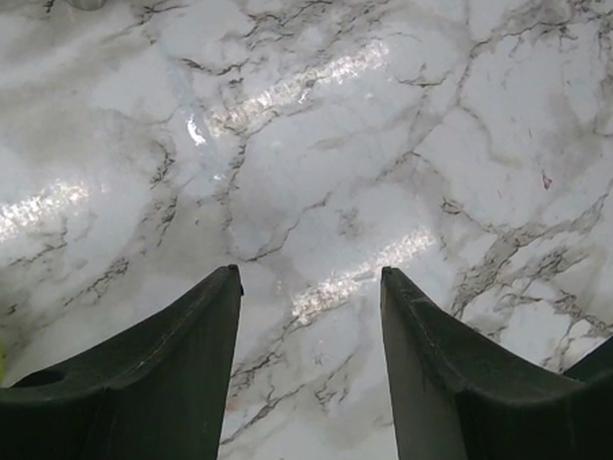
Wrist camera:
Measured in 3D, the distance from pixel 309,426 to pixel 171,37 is 8 in.
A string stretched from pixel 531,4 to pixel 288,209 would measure 8 in.
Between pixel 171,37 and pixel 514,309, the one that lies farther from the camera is pixel 514,309.
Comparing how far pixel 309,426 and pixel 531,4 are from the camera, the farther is pixel 531,4.
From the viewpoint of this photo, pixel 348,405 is 11 in away.
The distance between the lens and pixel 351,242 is 11 in.
